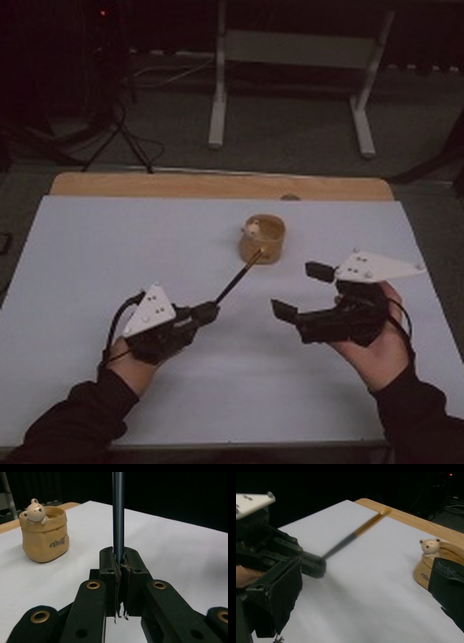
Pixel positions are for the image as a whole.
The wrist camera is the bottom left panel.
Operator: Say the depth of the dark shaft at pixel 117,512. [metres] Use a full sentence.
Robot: The z-distance from the camera to the dark shaft at pixel 117,512 is 0.087m.
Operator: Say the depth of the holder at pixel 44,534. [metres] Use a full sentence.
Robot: The z-distance from the camera to the holder at pixel 44,534 is 0.255m.
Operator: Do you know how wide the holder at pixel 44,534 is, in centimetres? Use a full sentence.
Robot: The width across the holder at pixel 44,534 works out to 7.3cm.
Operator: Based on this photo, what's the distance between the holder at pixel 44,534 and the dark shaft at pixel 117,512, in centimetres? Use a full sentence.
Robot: The vector from the holder at pixel 44,534 to the dark shaft at pixel 117,512 has a length of 19.7cm.
